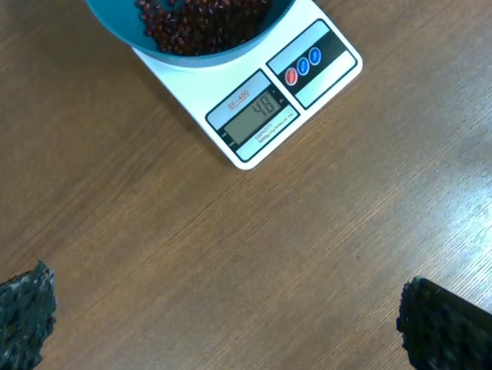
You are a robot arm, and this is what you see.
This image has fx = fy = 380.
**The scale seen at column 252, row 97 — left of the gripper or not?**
no

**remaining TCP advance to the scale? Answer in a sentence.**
The approach depth from the fingertips to the scale is about 25.6 cm.

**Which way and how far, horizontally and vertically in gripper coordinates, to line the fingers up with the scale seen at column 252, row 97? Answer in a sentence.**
To center the scale seen at column 252, row 97 on the tool axis, the gripper moves 1.6 cm right and 2.4 cm down.

